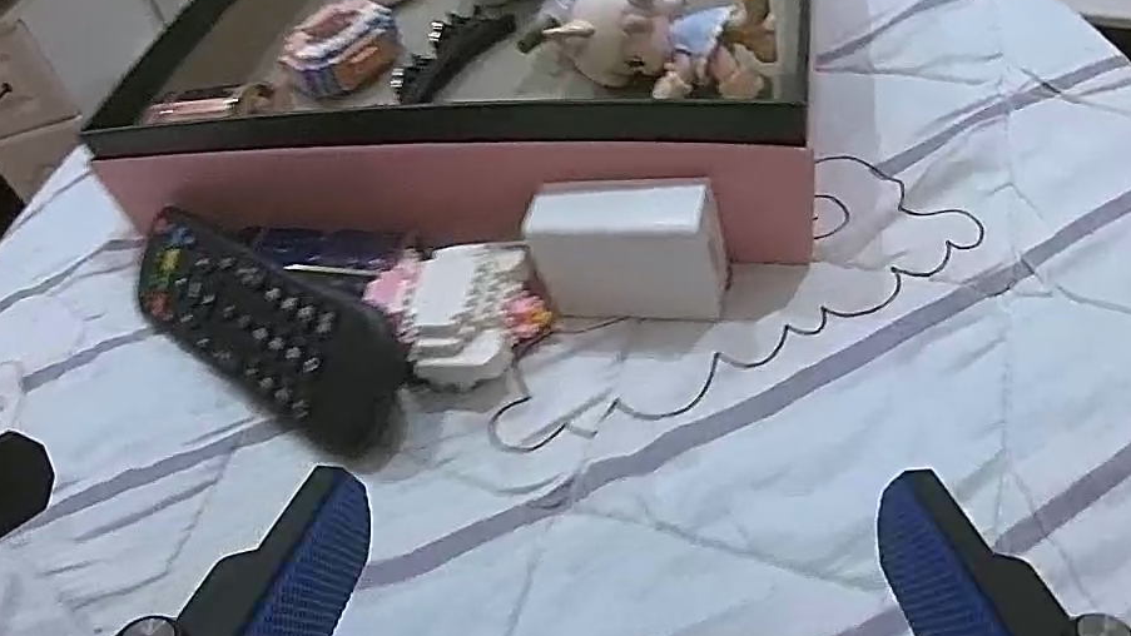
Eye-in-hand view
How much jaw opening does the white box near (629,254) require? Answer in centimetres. 5.4 cm.
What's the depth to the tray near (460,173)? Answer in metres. 0.227 m.
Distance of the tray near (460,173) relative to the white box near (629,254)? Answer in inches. 2.4 in.
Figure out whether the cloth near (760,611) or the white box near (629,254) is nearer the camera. The cloth.
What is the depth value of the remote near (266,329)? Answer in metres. 0.220 m.
